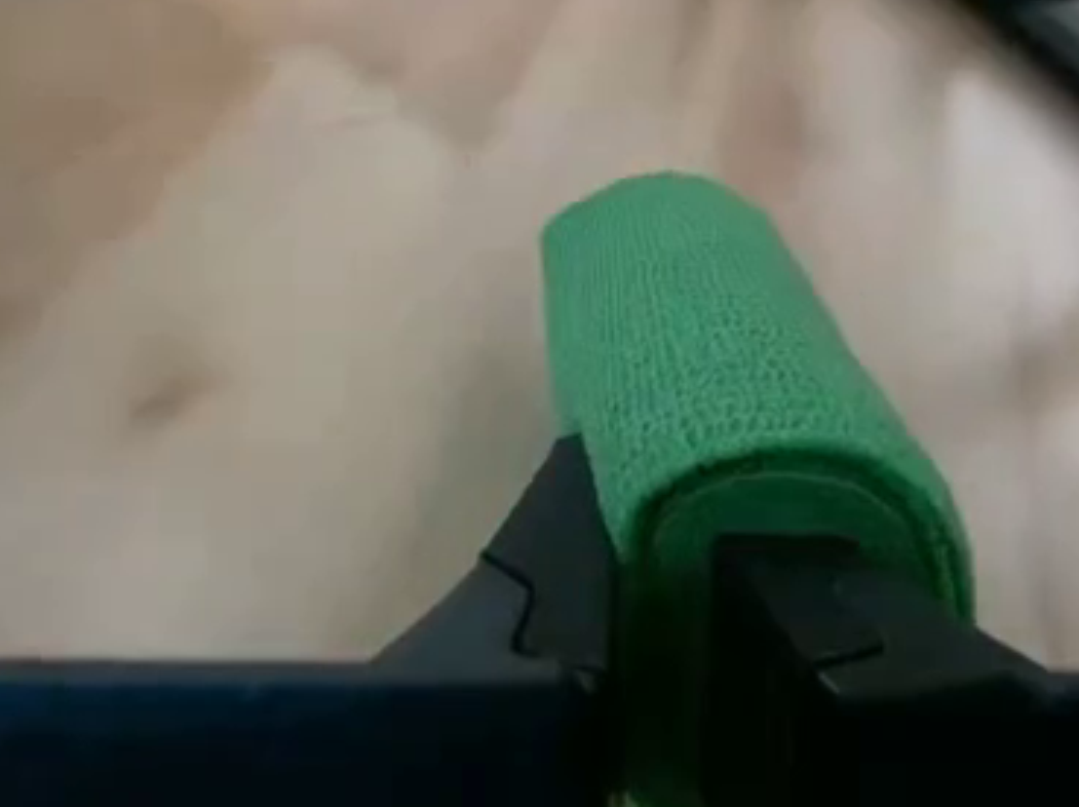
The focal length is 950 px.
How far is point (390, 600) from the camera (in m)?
0.137
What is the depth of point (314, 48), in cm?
19.4
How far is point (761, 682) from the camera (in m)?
0.066
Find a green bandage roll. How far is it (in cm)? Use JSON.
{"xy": [685, 548], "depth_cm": 8.0}
